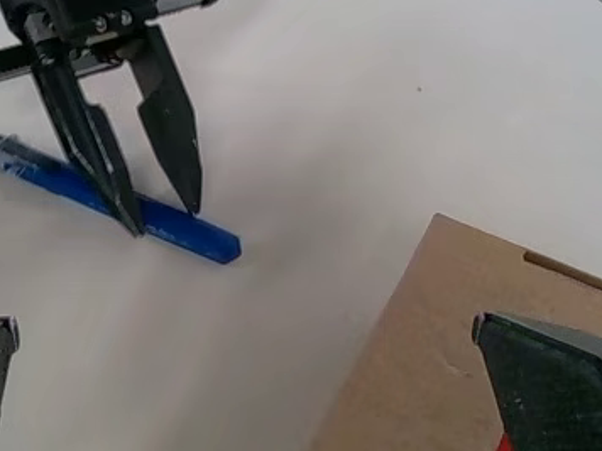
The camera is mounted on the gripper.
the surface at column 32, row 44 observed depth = 9.3in
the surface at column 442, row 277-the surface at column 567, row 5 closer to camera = the surface at column 442, row 277
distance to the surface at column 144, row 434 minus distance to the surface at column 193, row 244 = -2.0in
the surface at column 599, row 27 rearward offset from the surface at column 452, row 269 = 7.7in
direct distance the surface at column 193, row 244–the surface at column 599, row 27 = 10.5in
